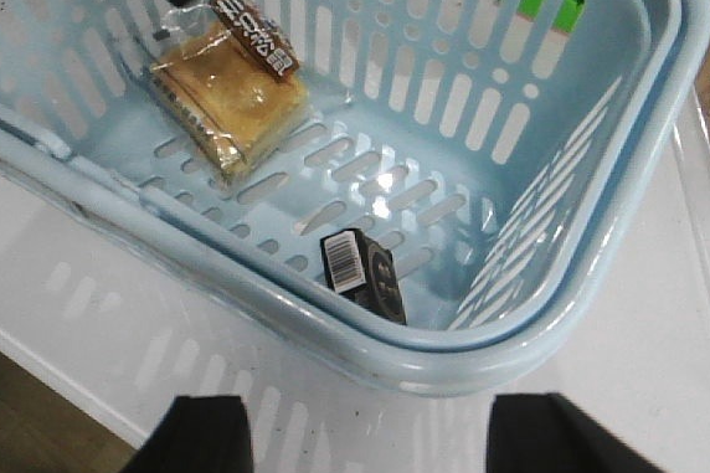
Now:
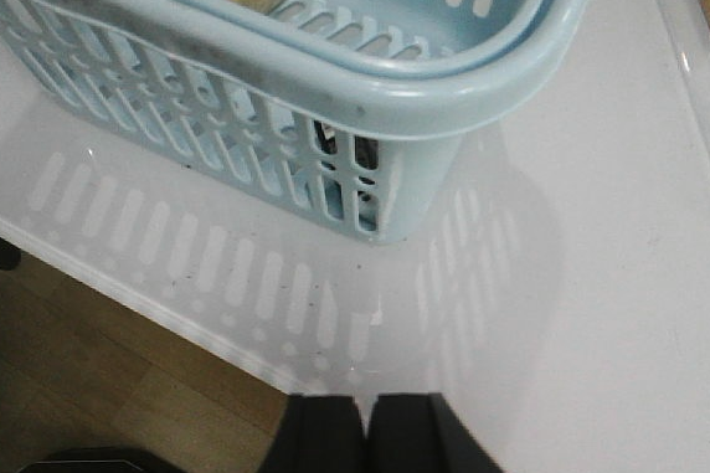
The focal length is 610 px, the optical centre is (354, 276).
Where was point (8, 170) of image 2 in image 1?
[12, 279]
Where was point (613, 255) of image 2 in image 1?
[613, 421]
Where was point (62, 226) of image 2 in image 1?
[62, 344]
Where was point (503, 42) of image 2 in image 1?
[523, 317]
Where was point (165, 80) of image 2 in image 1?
hidden
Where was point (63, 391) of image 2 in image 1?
[45, 427]
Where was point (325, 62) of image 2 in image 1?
[344, 325]
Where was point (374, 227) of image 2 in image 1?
hidden
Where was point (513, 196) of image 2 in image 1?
hidden
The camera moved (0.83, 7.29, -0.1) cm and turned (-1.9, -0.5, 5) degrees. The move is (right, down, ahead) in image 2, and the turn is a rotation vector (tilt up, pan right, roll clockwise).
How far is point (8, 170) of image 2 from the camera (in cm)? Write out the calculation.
Same point in image 1: (12, 279)
Lens distortion: small
With the camera's turn undone = (12, 279) rotated by (1.9, 0.5, -5) degrees = (20, 288)
Shift in y = 288 - 170 = 118 px
Pixels from centre = 288 - 276 = 12 px
Depth = (focal length * move down - pixels from centre * move ahead) / shift = (610 * 7.29 - 12 * (-0.1)) / 118 = (4446.9 - (-1.2)) / 118 = 4448.1 / 118 = 37.7 cm
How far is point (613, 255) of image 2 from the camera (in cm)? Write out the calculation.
Same point in image 1: (613, 421)
Lens distortion: small
With the camera's turn undone = (613, 421) rotated by (1.9, 0.5, -5) degrees = (628, 377)
Shift in y = 377 - 255 = 122 px
Pixels from centre = 377 - 276 = 101 px
Depth = (focal length * move down - pixels from centre * move ahead) / shift = (610 * 7.29 - 101 * (-0.1)) / 122 = (4446.9 - (-10.1)) / 122 = 4457 / 122 = 36.5 cm
